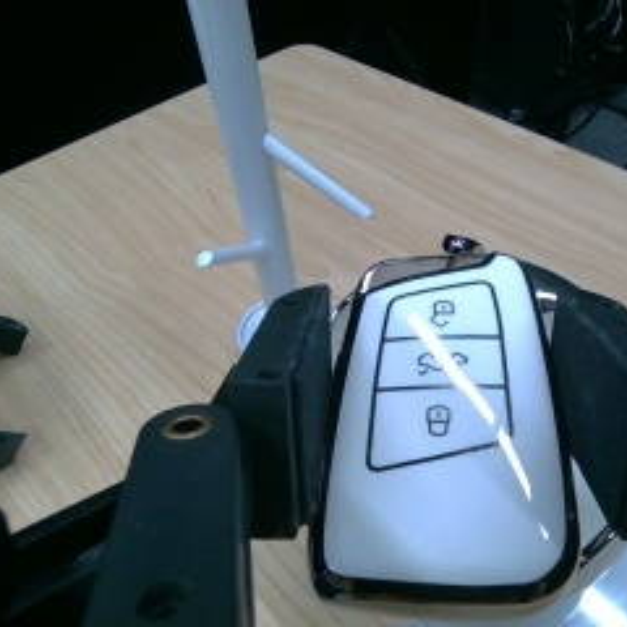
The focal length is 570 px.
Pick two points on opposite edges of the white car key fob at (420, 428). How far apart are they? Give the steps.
True size ~ 3.7 cm
Endpoints: (330, 428), (557, 428)
Size in pixels = 557 - 330 = 227 px
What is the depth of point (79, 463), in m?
0.288
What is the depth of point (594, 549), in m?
0.171
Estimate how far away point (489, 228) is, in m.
0.405
